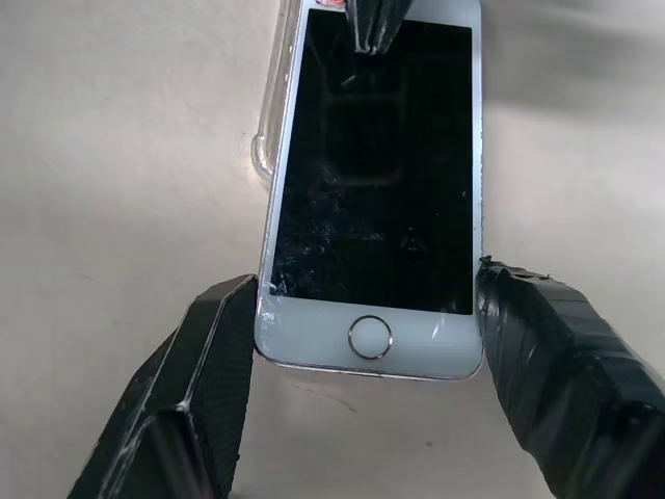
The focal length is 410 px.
Q: I want to know how far the point at (200, 343) is from the camera. Answer in inches.
A: 2.7
Q: I want to know how far the point at (600, 199) is from the camera. Answer in inches.
A: 5.0
Q: I want to know how far the point at (406, 145) is from the camera. Answer in inches.
A: 4.2
